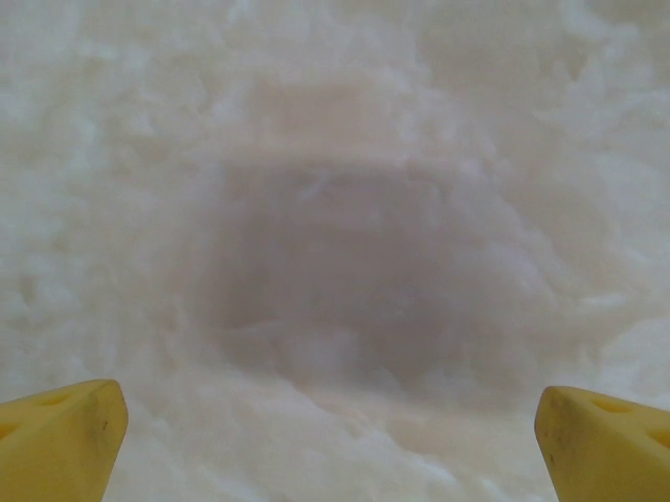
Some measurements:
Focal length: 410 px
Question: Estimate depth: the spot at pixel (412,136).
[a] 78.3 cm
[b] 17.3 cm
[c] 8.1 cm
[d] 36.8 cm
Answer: b

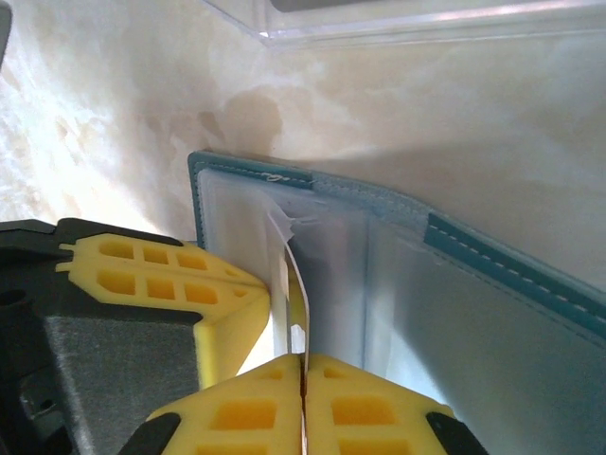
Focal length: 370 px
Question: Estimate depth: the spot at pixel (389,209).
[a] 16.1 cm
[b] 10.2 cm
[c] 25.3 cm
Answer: b

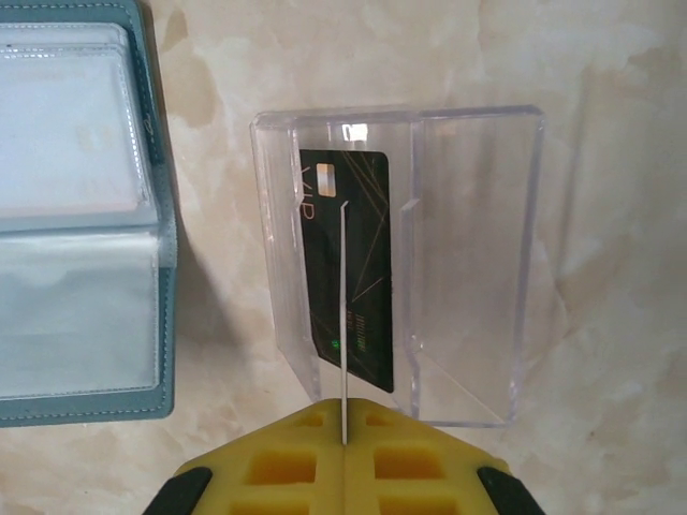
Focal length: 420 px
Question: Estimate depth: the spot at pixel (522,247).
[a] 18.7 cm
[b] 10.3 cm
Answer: a

